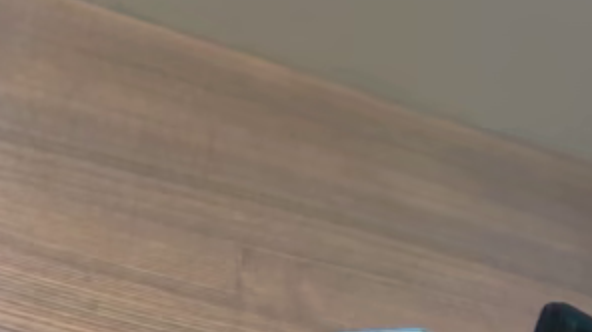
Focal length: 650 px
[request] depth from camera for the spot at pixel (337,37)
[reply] From the viewpoint of this photo, the spot at pixel (337,37) is 629 millimetres away.
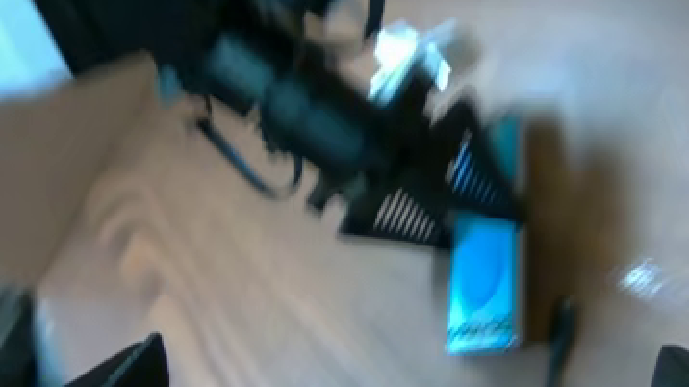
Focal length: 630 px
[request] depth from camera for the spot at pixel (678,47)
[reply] From the viewpoint of this photo, the spot at pixel (678,47) is 340 millimetres away.
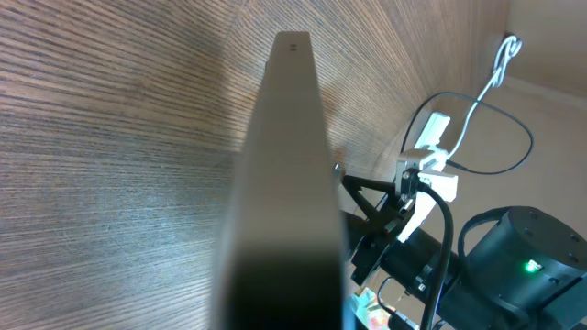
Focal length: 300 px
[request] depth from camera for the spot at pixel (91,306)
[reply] From the viewpoint of this photo, the spot at pixel (91,306) is 186 millimetres away.
